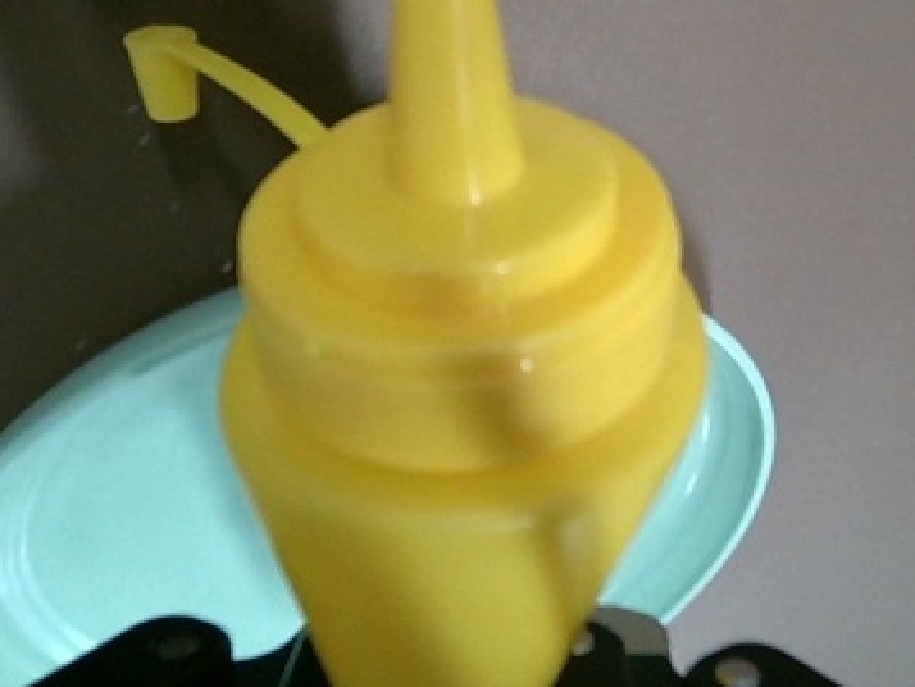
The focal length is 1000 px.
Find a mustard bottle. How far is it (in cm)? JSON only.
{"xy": [462, 393], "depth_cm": 8.3}
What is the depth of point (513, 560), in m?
0.087
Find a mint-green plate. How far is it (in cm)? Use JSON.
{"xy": [103, 516], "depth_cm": 21.1}
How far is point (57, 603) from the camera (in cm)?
22.1
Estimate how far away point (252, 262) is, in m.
0.090
